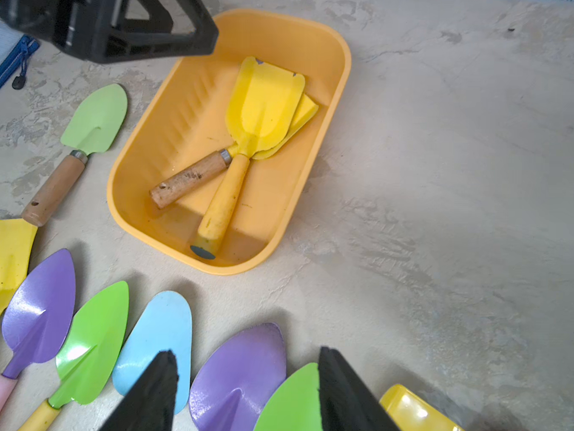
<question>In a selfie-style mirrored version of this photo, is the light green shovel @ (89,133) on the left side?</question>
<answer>No.</answer>
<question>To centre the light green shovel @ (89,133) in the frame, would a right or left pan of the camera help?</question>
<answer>Left.</answer>
